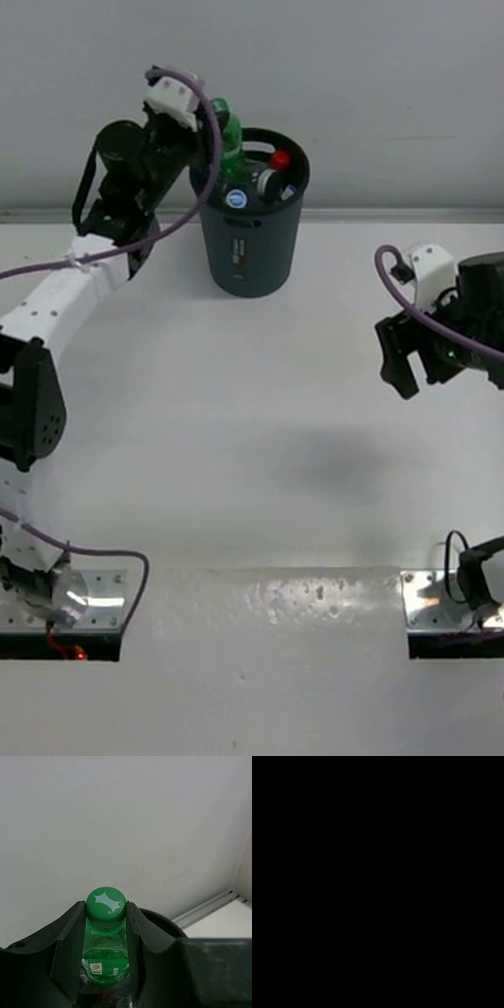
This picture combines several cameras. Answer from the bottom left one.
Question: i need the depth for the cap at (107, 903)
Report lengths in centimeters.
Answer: roughly 14.0 centimeters

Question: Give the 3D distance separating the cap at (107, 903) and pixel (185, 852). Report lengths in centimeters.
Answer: roughly 48.3 centimeters

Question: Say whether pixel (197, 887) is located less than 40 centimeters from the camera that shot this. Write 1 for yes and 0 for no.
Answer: 0

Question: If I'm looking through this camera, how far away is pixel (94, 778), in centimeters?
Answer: roughly 34.3 centimeters

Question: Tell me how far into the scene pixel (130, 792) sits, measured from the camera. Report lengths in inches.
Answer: roughly 15.6 inches

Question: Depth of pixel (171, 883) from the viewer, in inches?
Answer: roughly 24.2 inches

